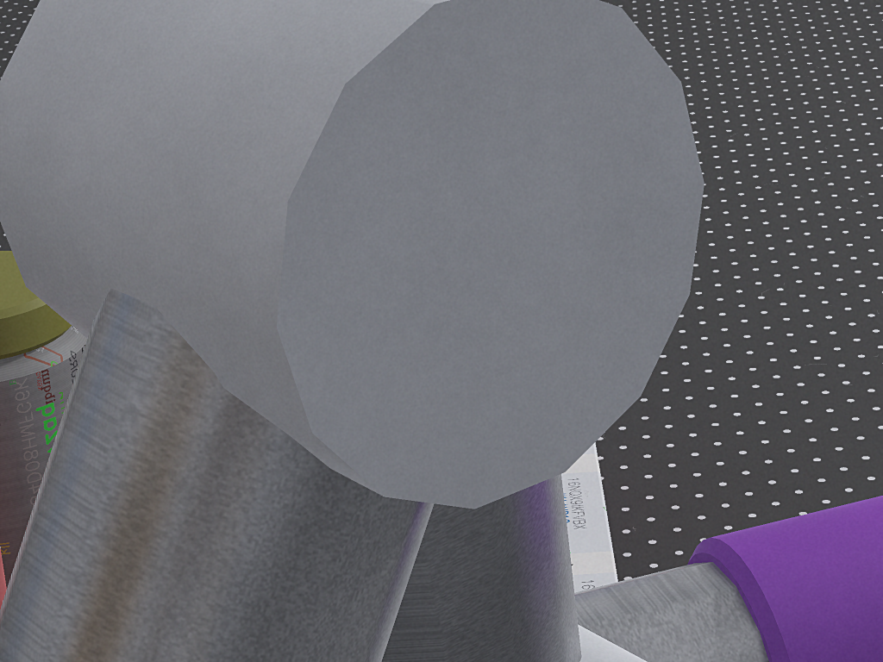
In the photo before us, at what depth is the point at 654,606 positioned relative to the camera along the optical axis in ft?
1.827

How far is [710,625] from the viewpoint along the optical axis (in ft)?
1.816

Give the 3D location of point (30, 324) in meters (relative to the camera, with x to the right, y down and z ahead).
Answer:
(-0.120, -0.002, 0.695)

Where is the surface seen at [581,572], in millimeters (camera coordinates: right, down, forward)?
(39, 67, 659)

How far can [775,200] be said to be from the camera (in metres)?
1.154

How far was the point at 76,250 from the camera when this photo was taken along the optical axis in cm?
38.3

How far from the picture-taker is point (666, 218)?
37.6 centimetres

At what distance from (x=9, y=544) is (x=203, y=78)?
14.94 inches

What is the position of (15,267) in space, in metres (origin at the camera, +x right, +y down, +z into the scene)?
(-0.129, -0.019, 0.724)

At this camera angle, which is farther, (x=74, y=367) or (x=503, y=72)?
(x=74, y=367)

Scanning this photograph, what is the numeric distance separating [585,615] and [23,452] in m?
0.216

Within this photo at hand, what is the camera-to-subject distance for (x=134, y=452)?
1.206 feet

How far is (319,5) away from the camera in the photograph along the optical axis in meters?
0.353

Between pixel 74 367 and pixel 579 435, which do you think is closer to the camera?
pixel 579 435

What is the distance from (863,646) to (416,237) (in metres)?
0.242

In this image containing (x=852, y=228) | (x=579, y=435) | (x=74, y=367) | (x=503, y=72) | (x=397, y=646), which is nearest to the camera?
(x=503, y=72)

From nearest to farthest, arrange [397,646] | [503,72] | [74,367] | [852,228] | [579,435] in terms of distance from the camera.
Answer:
[503,72], [579,435], [397,646], [74,367], [852,228]

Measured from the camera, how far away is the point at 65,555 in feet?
1.223

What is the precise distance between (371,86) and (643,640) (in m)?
0.246

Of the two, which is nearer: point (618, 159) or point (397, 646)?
point (618, 159)

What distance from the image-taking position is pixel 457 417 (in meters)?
0.360

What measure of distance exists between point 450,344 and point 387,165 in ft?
0.103

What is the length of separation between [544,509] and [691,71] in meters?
0.955
